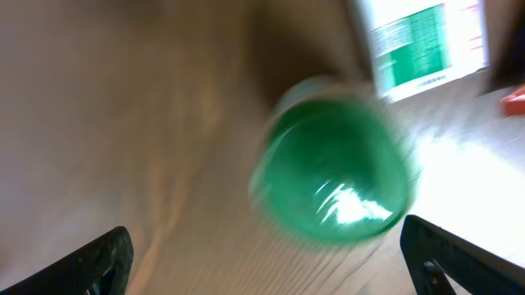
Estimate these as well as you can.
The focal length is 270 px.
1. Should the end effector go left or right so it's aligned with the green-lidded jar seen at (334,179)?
Looks like right.
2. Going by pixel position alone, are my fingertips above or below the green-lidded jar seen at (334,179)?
In the image, the fingertips are below the green-lidded jar seen at (334,179).
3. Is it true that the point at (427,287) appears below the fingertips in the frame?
Yes.
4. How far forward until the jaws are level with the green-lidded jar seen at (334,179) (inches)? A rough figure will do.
Roughly 1 inch.
